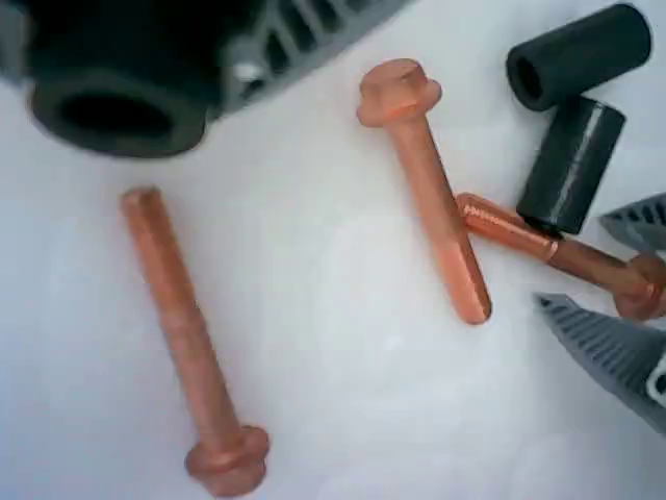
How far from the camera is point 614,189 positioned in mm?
194

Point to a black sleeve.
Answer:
[88,104]

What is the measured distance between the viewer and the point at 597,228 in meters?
0.194

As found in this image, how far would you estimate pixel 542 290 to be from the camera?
0.190m
